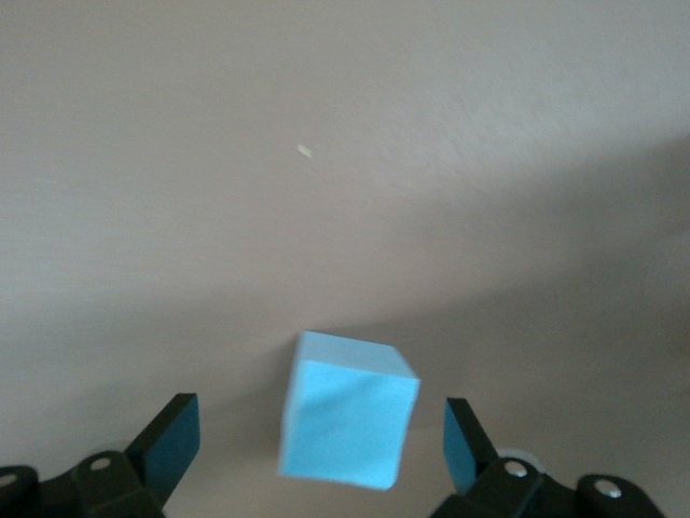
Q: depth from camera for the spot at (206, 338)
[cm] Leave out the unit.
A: 25.5
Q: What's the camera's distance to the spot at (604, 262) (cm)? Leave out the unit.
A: 27.5
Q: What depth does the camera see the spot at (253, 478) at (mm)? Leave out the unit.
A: 263
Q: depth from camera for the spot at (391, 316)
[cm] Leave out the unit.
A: 26.3
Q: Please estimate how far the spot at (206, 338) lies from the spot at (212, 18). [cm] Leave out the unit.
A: 18.9
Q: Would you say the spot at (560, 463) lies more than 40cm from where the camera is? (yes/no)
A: No
